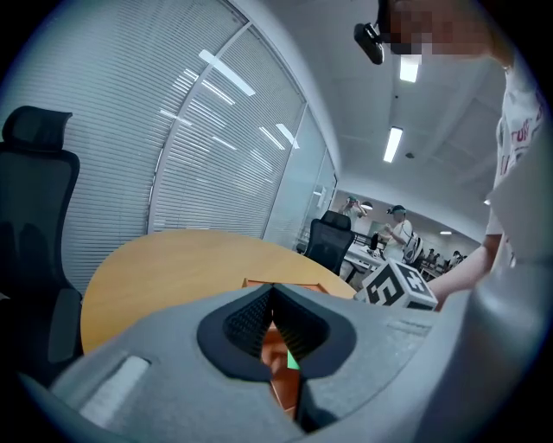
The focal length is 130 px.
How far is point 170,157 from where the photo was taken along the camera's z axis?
0.56 meters

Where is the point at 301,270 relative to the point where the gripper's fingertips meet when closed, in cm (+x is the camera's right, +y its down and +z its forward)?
(13.0, 21.3, 54.4)

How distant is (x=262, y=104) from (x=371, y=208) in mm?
4979

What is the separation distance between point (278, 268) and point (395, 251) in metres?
2.03

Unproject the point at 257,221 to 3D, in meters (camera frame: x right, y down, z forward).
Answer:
(-0.187, 0.011, 1.347)

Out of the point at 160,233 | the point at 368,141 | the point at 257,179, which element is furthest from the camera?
the point at 368,141

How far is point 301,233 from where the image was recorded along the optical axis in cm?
260.7

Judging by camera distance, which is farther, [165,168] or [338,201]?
[338,201]

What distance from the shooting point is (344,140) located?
3054 millimetres

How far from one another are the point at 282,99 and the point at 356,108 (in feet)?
7.43

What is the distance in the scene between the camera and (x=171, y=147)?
540 mm

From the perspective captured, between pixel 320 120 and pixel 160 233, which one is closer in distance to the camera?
pixel 160 233

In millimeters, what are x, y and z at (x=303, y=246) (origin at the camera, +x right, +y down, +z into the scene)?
(266, 250, 1214)

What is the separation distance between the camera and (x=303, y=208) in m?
2.27

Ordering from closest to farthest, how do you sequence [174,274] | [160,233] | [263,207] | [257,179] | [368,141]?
[174,274]
[160,233]
[257,179]
[263,207]
[368,141]

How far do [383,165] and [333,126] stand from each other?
8.130ft

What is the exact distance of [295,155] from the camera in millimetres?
1504

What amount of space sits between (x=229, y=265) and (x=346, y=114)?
143.79 inches

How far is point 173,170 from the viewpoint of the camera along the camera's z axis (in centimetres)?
59.3

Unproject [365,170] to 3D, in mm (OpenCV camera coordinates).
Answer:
(2905, -1601, 3610)

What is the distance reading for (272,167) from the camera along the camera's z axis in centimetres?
126.1

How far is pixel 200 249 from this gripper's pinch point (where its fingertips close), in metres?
0.54

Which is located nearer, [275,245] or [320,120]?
[275,245]

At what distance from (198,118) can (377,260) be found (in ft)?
7.46

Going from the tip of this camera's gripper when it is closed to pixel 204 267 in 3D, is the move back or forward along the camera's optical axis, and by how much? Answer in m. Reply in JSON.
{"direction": "forward", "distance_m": 0.303}

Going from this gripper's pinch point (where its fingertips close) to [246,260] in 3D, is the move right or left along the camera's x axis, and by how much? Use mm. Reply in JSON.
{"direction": "left", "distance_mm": 143}

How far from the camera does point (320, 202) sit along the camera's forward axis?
3.06 meters
